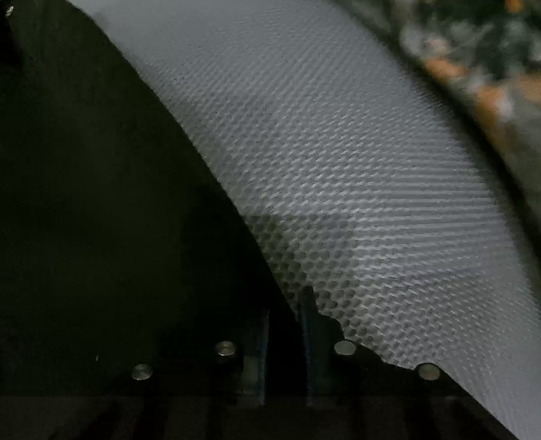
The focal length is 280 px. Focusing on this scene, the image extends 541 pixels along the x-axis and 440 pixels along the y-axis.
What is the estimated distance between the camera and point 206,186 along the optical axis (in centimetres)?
13.7

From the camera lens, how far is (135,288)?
0.125m

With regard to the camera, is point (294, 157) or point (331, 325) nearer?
point (331, 325)

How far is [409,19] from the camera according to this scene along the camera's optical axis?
5.02 inches

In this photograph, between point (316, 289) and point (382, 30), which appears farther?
point (382, 30)

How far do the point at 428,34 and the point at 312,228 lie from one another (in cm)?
14.2

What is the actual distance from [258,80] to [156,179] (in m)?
0.091

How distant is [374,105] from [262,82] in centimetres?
7.3

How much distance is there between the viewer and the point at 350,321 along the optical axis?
127 millimetres

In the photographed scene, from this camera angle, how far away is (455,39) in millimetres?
106

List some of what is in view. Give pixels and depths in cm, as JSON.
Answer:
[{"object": "black fabric pants", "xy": [77, 188], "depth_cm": 13.4}]

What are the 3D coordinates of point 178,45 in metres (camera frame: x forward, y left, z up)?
(0.180, 0.075, 0.140)

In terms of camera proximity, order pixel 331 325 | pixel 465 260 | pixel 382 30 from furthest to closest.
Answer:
1. pixel 382 30
2. pixel 465 260
3. pixel 331 325

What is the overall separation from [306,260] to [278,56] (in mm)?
141

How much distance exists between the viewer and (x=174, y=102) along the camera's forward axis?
6.50 inches

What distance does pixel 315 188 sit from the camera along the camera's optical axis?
0.145m

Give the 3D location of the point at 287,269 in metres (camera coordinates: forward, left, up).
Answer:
(0.135, -0.008, -0.025)

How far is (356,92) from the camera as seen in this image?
0.524 feet
